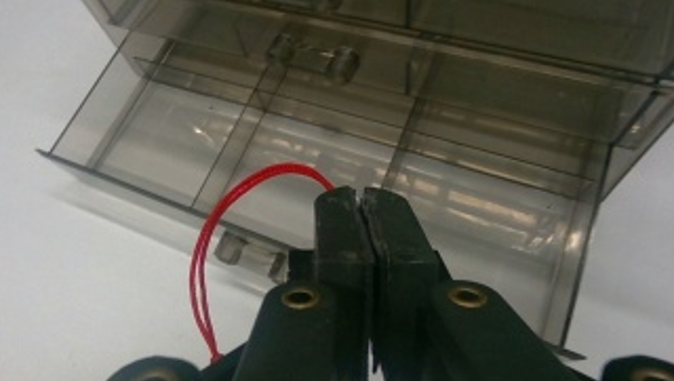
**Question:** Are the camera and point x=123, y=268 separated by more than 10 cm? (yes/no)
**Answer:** Yes

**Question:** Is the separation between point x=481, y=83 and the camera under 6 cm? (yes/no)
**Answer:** No

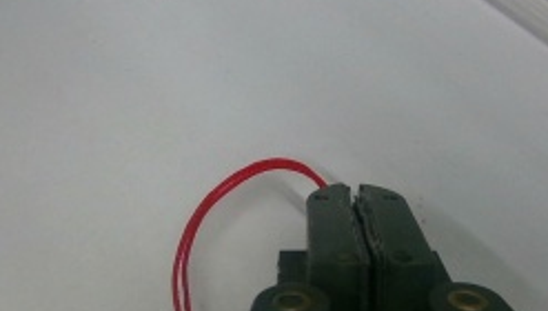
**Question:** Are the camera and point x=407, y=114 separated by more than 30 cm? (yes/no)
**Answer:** No

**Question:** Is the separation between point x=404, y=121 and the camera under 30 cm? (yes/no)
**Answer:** Yes

